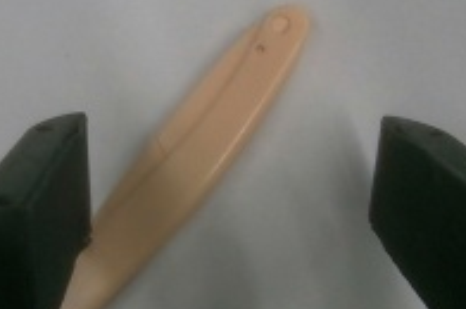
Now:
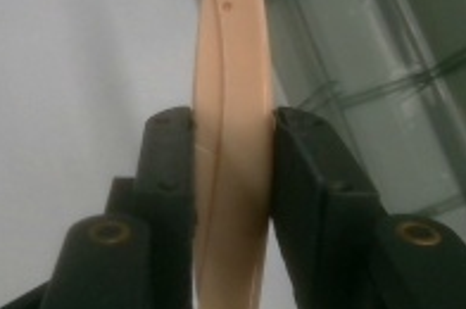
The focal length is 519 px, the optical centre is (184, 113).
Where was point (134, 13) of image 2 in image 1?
out of view
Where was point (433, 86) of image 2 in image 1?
out of view
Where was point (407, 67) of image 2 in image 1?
out of view
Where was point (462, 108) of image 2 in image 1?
out of view
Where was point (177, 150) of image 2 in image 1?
on the gripper
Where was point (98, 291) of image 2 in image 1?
on the gripper
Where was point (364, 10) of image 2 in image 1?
out of view
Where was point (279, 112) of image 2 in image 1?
on the gripper
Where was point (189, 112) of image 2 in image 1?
on the gripper
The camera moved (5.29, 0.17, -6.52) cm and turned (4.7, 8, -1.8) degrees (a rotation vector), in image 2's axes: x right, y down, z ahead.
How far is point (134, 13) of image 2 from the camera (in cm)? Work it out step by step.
Same point in image 1: out of view, so can't triangulate
Estimated depth ~ 19.7 cm
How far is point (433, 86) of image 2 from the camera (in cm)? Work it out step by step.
Same point in image 1: out of view, so can't triangulate
Estimated depth ~ 20.0 cm
